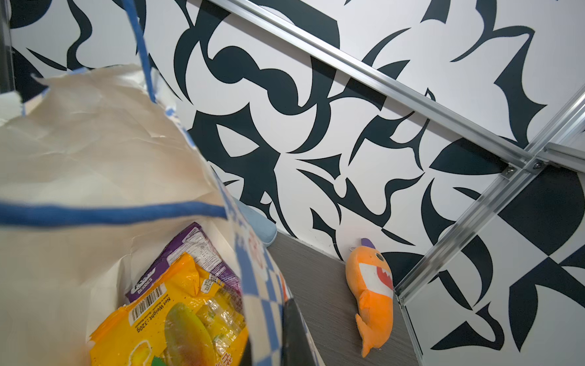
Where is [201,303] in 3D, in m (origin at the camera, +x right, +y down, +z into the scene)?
(-0.085, 0.104, 0.205)

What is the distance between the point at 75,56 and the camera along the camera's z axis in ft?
1.627

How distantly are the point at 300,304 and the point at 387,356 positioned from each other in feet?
0.641

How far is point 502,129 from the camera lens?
1.571 feet

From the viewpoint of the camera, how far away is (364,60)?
459mm

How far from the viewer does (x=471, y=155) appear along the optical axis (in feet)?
1.664

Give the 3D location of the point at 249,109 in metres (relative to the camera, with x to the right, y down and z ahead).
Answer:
(-0.105, -0.164, 0.530)

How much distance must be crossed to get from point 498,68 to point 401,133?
200 mm

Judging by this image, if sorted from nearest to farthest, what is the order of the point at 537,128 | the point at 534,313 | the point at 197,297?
the point at 197,297 → the point at 534,313 → the point at 537,128

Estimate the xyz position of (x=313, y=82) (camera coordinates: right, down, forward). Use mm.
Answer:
(46, -206, 490)

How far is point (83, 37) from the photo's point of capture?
0.480 meters

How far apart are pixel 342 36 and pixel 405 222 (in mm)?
449

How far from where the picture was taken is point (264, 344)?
6.1 centimetres

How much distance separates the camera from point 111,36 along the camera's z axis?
0.479 m

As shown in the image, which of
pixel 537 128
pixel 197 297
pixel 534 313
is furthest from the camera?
pixel 537 128

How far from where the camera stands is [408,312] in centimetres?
62.8

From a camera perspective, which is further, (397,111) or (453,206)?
(453,206)

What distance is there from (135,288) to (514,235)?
0.668 metres

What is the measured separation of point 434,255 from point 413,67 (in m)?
0.446

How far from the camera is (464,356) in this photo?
459mm

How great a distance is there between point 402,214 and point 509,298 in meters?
0.239

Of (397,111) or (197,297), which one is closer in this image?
(197,297)

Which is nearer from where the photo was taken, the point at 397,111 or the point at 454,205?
the point at 397,111
